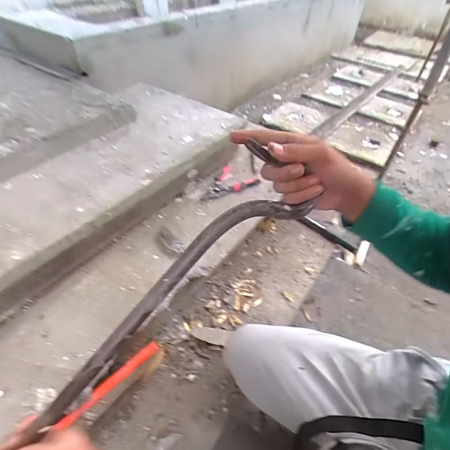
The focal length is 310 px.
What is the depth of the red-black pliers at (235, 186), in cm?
109.4
